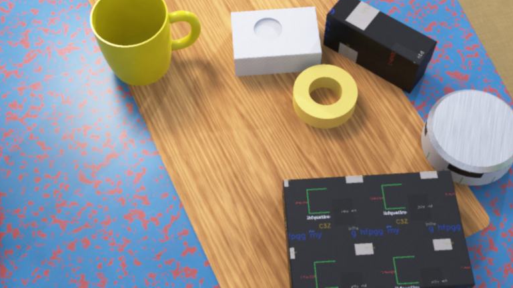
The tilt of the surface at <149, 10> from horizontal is 87°.
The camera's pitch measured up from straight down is 28°.
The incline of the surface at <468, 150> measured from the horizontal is 0°.
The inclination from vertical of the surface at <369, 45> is 0°.
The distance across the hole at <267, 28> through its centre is 2.8cm.
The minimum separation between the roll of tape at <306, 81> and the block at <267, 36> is 0.6cm.
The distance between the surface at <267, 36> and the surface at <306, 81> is 6.1cm.
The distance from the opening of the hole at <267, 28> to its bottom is 0.4cm.
